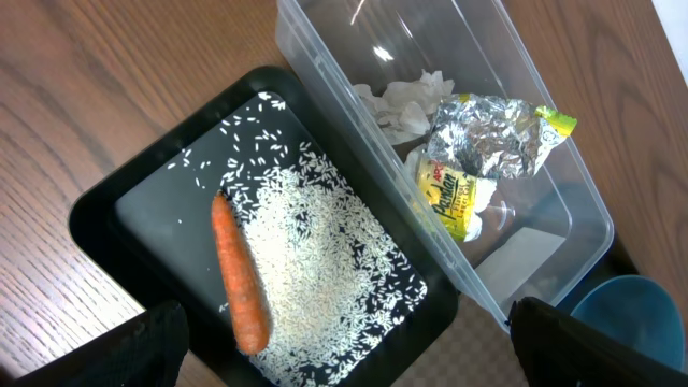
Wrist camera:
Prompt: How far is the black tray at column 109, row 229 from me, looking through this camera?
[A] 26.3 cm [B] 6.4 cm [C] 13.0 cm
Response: A

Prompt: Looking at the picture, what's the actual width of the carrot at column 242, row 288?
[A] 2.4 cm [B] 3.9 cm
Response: A

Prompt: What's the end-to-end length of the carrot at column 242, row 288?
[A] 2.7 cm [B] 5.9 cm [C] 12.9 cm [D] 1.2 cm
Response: C

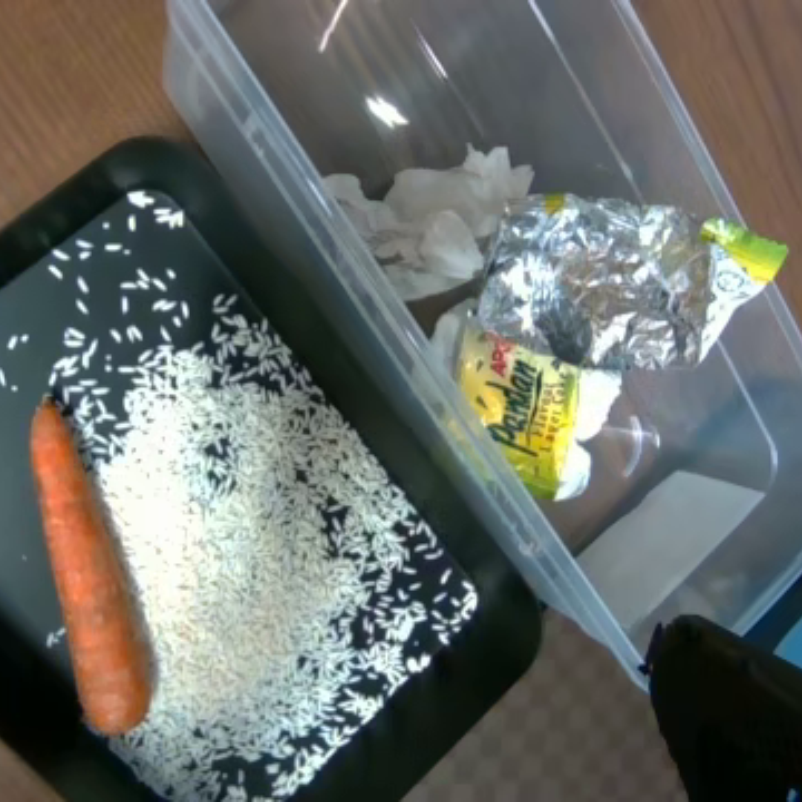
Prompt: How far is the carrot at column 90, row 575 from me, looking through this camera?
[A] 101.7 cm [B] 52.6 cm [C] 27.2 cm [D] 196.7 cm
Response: C

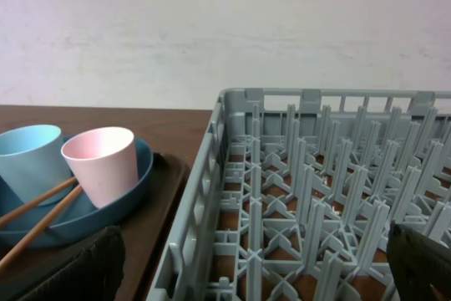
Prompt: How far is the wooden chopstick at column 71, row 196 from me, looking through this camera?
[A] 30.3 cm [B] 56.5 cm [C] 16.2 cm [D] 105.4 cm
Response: A

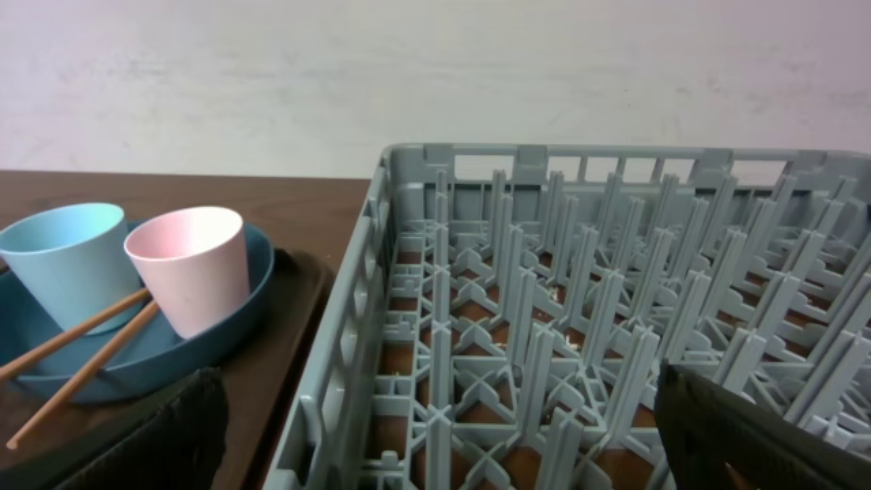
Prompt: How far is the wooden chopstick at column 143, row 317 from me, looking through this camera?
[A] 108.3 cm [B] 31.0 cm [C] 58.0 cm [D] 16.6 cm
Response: B

